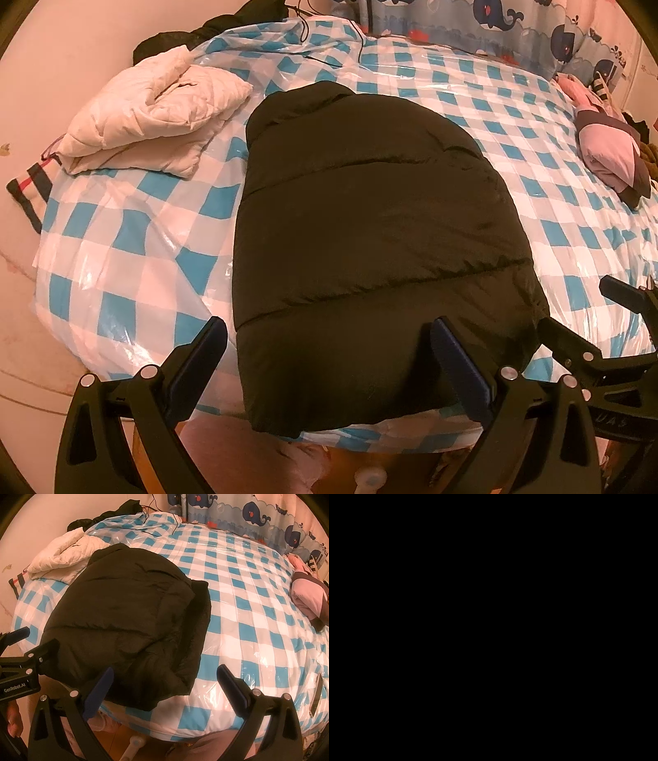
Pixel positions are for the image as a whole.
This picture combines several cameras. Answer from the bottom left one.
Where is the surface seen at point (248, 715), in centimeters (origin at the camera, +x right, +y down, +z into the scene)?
(4.7, 4.7, 4.8)

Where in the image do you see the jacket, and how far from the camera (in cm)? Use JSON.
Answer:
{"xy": [127, 617], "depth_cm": 15.2}

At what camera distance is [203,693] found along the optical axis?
22.1 centimetres

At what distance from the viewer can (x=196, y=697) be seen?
0.716ft

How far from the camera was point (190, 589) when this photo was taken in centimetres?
24.3

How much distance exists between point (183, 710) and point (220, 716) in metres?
0.08

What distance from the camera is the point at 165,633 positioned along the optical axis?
17.9cm

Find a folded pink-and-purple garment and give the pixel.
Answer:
(308, 599)

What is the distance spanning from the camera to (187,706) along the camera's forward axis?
21.3cm

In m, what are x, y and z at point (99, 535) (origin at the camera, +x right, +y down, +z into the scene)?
(-0.347, -0.517, 0.459)

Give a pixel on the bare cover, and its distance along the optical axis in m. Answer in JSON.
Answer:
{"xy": [257, 621], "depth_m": 0.310}

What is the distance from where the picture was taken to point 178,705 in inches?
8.44

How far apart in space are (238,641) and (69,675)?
344mm

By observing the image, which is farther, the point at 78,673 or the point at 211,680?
the point at 211,680

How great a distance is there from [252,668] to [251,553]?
70.5cm

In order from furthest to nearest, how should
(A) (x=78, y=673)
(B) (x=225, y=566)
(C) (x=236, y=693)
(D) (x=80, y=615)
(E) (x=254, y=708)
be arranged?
1. (B) (x=225, y=566)
2. (D) (x=80, y=615)
3. (A) (x=78, y=673)
4. (C) (x=236, y=693)
5. (E) (x=254, y=708)

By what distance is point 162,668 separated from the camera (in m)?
0.16

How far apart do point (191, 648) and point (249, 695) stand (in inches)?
5.94

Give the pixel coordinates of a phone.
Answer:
[317,695]

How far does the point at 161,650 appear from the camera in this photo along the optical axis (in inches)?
6.78
